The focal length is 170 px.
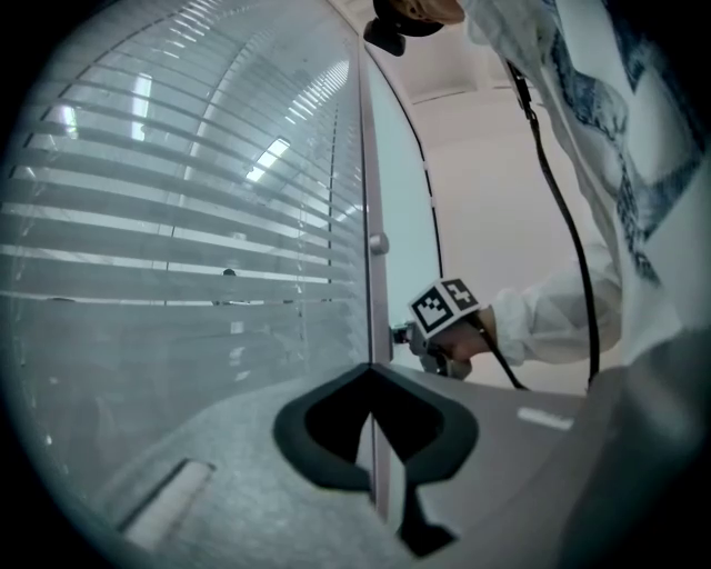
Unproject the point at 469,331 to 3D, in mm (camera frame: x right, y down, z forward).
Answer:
(158, 71, 213)

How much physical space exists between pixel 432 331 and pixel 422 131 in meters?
1.539

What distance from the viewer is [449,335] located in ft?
0.742

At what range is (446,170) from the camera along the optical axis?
0.967 metres

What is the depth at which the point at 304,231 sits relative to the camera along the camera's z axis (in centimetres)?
14.3

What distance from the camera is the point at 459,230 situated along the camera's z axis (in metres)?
0.948

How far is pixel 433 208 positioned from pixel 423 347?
1009 mm

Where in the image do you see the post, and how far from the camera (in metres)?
(376,221), 0.229 metres

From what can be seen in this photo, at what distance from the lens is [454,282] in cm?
24.1

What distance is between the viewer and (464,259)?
941 mm

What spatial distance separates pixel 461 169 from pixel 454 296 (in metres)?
1.209

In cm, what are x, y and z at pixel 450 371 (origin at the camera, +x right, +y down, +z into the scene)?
(14.4, 14.3, 23.1)

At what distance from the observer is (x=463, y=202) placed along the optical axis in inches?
36.81

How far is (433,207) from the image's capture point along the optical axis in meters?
0.979

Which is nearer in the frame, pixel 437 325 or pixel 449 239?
pixel 437 325

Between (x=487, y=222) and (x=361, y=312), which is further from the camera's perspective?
(x=487, y=222)

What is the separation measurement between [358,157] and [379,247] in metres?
0.150
